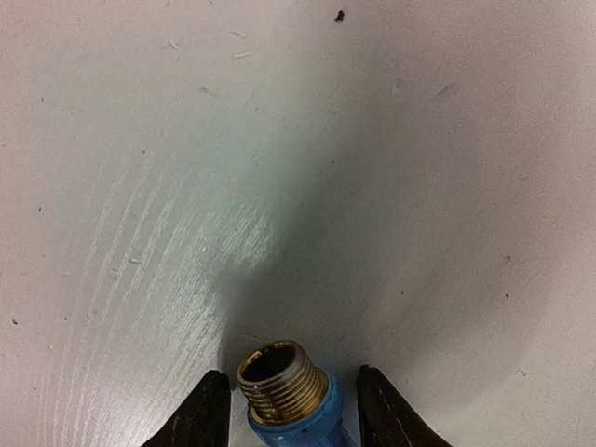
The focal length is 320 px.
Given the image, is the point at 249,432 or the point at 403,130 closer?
the point at 403,130

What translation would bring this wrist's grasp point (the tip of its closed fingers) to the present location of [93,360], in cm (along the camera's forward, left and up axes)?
(0.4, 7.7, -0.1)

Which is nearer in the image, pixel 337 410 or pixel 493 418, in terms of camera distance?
pixel 337 410

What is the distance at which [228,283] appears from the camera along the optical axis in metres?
0.090

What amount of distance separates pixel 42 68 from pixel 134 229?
2.73 inches

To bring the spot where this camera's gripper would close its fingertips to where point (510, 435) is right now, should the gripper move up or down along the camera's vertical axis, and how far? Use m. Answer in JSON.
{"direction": "down", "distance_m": 0.046}

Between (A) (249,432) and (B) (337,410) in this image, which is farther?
(A) (249,432)

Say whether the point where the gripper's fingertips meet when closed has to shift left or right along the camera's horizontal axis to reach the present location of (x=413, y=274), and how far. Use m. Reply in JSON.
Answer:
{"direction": "right", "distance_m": 0.033}

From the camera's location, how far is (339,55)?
7.8 cm

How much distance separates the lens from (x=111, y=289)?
0.092 meters

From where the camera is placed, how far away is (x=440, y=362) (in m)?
0.093

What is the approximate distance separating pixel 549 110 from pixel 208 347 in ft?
0.446

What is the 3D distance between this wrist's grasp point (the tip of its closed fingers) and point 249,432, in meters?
0.032

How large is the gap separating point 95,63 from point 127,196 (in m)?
0.044

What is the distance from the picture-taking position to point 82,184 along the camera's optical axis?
8.6 centimetres

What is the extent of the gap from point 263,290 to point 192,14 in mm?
83

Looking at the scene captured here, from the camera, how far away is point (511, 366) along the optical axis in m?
0.094

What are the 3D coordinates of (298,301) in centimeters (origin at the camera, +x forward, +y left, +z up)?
(9.0, -0.2, -2.2)

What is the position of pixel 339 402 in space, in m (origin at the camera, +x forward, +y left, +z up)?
(0.080, -0.014, -0.050)

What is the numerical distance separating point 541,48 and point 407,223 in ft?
0.257

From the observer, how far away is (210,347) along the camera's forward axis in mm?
94

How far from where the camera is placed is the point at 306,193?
85 mm

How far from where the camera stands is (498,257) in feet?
0.283

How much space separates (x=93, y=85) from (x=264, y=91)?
0.055m

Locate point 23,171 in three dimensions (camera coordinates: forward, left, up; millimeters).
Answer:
(86, 95, 19)
